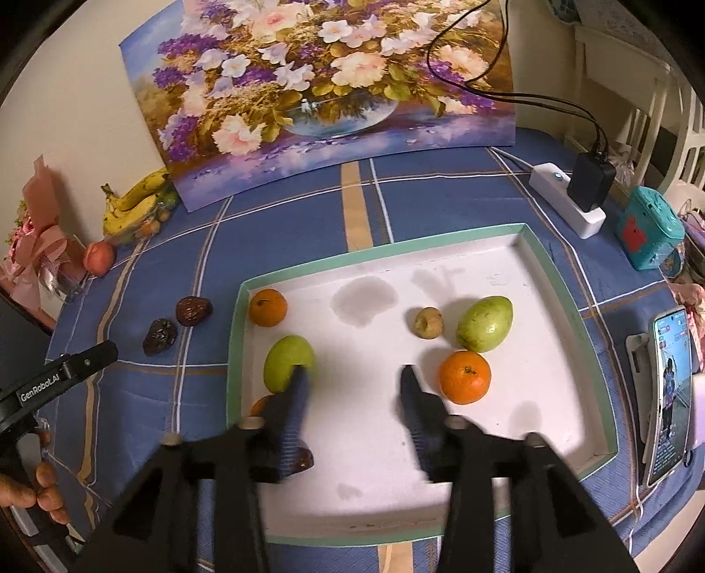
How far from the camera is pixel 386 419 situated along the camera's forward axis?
187mm

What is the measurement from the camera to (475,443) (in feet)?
0.206

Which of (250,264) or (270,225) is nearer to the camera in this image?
(250,264)

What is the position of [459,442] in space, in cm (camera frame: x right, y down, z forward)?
(3.1, 4.0, 6.5)

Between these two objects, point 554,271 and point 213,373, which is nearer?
point 554,271

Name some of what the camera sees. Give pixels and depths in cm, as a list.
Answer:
- larger green fruit [484, 322]: 17.4 cm
- shallow white tray [543, 338]: 18.8 cm

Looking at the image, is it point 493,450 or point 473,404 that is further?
point 473,404

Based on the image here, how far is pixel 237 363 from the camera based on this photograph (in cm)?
21.5

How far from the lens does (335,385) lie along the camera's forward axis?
0.685 feet

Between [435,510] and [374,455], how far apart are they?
0.064 m

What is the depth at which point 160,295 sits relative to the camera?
31.3 centimetres

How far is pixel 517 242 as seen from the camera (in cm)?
23.4

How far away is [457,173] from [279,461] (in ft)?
1.220

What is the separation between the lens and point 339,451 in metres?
0.181

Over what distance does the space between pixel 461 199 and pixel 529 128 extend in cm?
33.7

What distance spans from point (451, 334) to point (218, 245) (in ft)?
1.006

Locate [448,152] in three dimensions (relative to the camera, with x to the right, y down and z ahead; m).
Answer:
(0.148, -0.228, 0.347)

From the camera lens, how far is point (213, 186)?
38.3 centimetres
